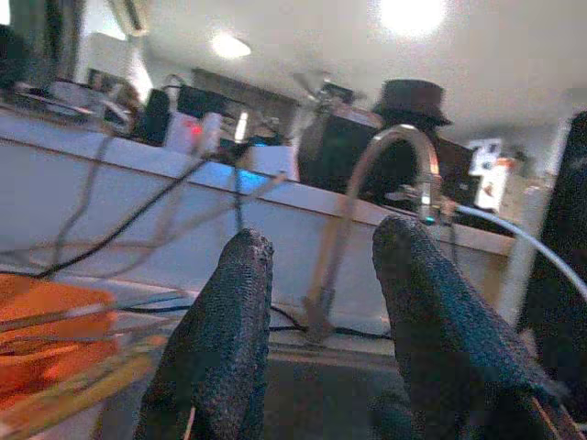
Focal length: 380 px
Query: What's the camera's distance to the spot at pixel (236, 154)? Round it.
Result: Estimated at 54 cm.
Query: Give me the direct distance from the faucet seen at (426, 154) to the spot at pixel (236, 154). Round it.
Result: Looks like 27 cm.
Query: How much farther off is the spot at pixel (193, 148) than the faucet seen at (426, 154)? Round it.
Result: My estimate is 16 cm.
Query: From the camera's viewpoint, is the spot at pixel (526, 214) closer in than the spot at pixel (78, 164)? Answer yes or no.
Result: no
